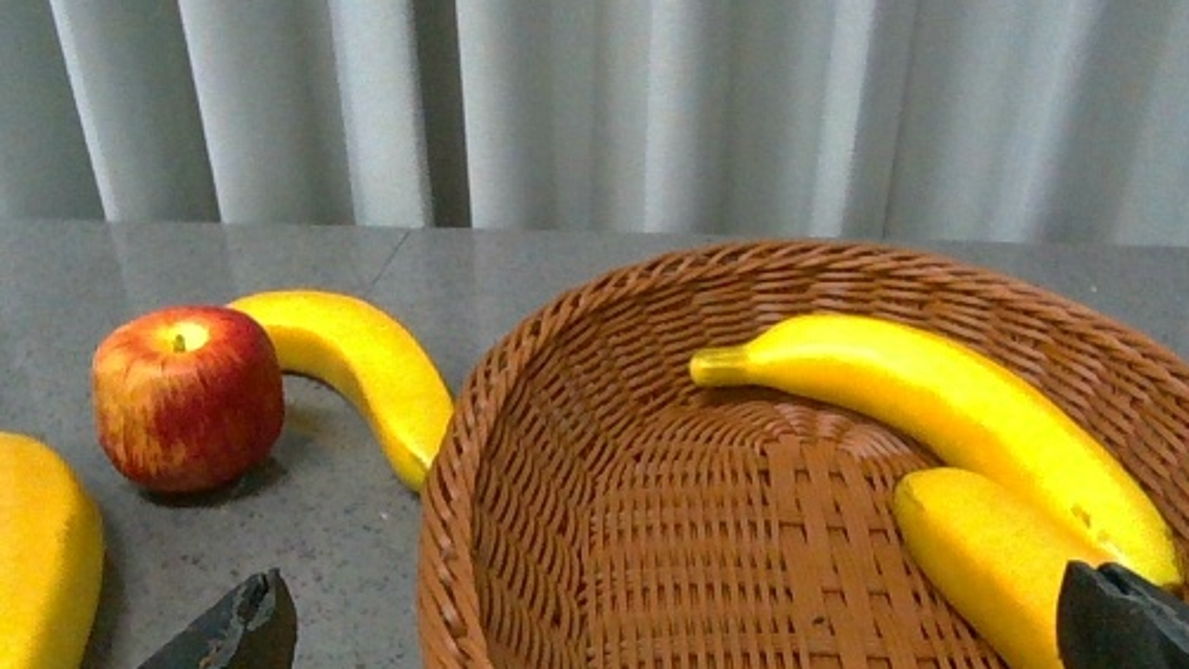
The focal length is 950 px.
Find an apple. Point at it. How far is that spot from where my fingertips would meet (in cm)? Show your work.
Where the fingertips would meet: pixel (645, 591), depth ≈ 10.0 cm
Apple: pixel (186, 380), depth ≈ 35.1 cm
Forward = object depth - fingertip depth = 35.1 - 10.0 = 25.1 cm
Right of the fingertips ≈ -15.1 cm
Down from the fingertips ≈ -2.2 cm
Total distance = √(forward² + right² + down²) = √(25.1² + (-15.1)² + (-2.2)²) = 29.4 cm
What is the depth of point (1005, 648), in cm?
28.0
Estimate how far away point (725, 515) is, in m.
0.350
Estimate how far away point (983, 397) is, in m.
0.347
